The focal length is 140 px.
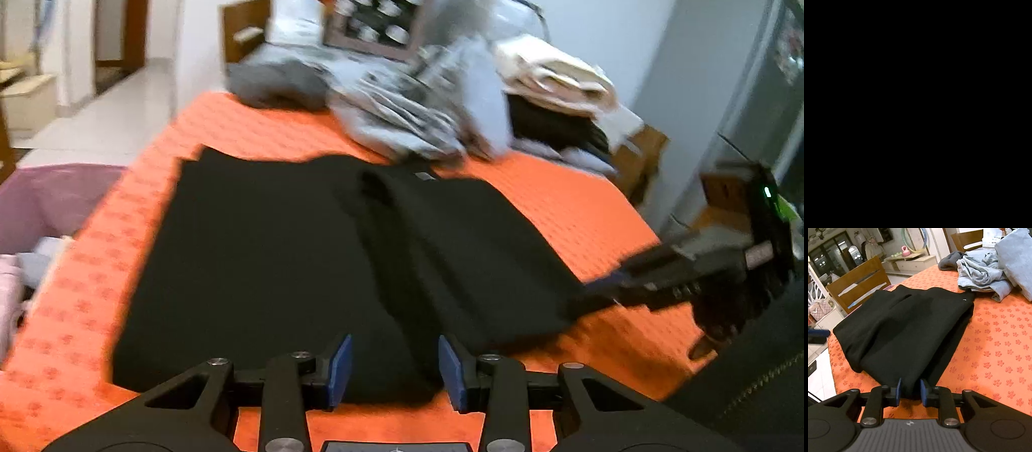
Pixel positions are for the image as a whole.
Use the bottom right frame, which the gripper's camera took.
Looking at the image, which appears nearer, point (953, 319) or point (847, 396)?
point (847, 396)

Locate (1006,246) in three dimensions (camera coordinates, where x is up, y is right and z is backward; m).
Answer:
(0.216, 0.203, -0.218)

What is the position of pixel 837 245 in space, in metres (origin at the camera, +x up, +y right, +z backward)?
(3.364, -2.760, -3.397)

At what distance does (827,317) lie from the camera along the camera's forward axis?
72.04 inches

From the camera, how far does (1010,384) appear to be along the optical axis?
15.9 centimetres

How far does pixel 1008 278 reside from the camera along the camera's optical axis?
0.878 feet

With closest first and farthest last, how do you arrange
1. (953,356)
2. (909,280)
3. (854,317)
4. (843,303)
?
(953,356), (854,317), (909,280), (843,303)

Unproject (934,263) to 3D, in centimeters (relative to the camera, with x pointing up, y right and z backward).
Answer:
(163.5, 33.4, -264.7)

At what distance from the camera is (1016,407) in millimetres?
134

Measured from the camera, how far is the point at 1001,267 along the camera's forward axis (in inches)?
10.94

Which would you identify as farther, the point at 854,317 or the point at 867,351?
the point at 854,317

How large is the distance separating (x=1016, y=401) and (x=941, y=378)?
0.119m

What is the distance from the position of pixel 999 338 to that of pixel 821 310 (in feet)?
7.649

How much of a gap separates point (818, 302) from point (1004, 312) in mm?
2366

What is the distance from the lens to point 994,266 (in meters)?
0.353

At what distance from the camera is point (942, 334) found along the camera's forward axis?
16.9 cm

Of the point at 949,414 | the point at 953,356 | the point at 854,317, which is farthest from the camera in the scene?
the point at 854,317

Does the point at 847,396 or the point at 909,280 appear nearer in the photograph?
the point at 847,396

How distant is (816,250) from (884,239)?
96.27 inches

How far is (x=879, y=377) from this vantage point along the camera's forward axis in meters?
0.169

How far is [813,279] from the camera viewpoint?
5.386 ft

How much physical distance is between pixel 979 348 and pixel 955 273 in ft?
1.157

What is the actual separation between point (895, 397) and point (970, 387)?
0.421 feet
